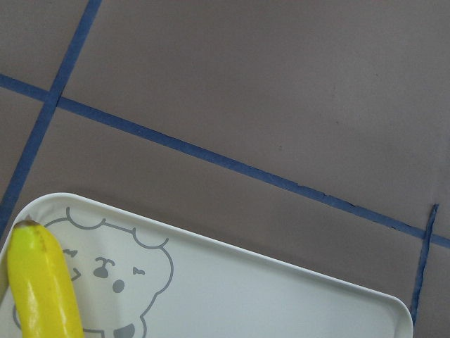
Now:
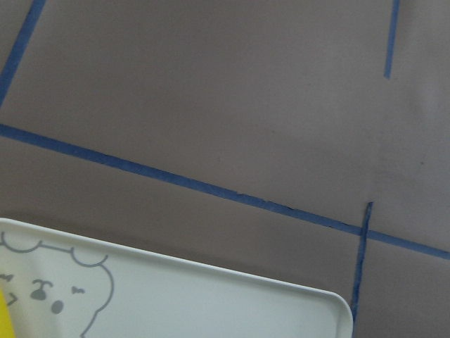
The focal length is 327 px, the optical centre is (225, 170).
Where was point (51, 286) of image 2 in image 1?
[113, 265]
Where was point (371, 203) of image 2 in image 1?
[436, 205]
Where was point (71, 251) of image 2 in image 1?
[133, 232]
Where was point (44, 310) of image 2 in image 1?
[106, 288]
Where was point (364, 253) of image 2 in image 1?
[426, 257]
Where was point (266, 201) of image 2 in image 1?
[327, 195]
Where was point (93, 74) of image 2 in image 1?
[161, 55]
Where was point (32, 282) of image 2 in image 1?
[95, 259]
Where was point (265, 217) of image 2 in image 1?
[326, 212]
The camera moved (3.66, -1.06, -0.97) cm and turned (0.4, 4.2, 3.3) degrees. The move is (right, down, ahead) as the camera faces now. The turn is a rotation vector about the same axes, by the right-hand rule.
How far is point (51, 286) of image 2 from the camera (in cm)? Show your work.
Match in image 1: (113, 265)
Lens distortion: small
Corrected for the turn = (113, 265) rotated by (-0.4, -4.2, -3.3) degrees = (91, 277)
Shift in x = 91 - 51 = 40 px
Pixels from centre = 91 - 225 = -134 px
Depth = (focal length × move right - pixels from centre × move ahead) / shift = (327 × 3.66 - (-134) × (-0.97)) / 40 = (1196.82 - 129.98) / 40 = 1066.84 / 40 = 26.7 cm
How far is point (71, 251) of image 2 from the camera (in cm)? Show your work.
Match in image 1: (133, 232)
Lens distortion: small
Corrected for the turn = (133, 232) rotated by (-0.4, -4.2, -3.3) degrees = (110, 242)
Shift in x = 110 - 71 = 39 px
Pixels from centre = 110 - 225 = -115 px
Depth = (focal length × move right - pixels from centre × move ahead) / shift = (327 × 3.66 - (-115) × (-0.97)) / 39 = (1196.82 - 111.55) / 39 = 1085.27 / 39 = 27.8 cm
